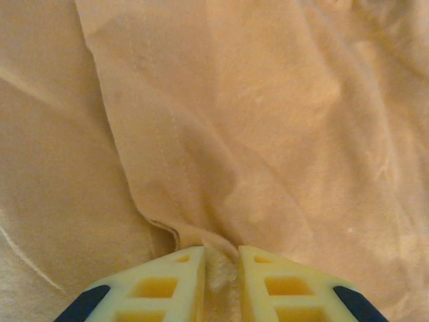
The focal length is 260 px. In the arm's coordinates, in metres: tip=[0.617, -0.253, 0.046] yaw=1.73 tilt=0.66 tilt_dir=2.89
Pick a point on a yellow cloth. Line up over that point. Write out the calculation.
Yellow cloth: at (255, 134)
Going straight down, the gripper lands at: (219, 258)
Gap right in the image ≈ 0.018 m
Gap up in the image ≈ 0.050 m
Image right, in the arm's axes = (cos(yaw), sin(yaw)) = (cos(1.73), sin(1.73)) = (-0.159, 0.987)
Image up, in the arm's axes = (-sin(yaw), cos(yaw)) = (-0.987, -0.159)
Move = gap right × image right + gap up × image up = 0.018 × (-0.159, 0.987) + 0.050 × (-0.987, -0.159) = (-0.052, 0.010) m
Goal = tip + move = (0.617, -0.253) + (-0.052, 0.010) = (0.565, -0.243) m
Length of the move = √((-0.052)² + 0.010²) = 0.053 m
Lined up before the move (within 0.02 m)? 0.053 ≥ 0.02, so no
